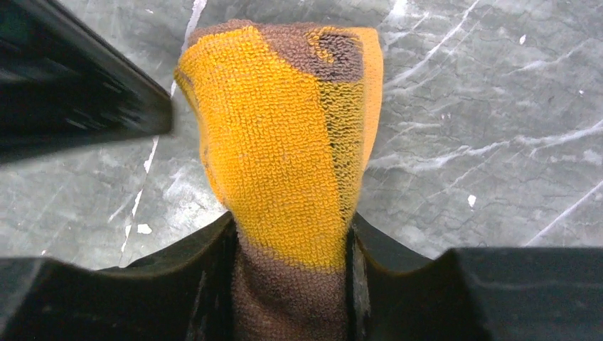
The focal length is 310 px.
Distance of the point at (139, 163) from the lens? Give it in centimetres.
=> 17.2 cm
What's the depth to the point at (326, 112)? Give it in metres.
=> 0.100 m
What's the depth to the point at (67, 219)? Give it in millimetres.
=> 185 mm
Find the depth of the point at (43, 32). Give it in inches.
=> 3.1 in
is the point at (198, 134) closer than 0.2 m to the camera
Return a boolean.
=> True
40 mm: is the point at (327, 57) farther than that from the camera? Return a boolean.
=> True
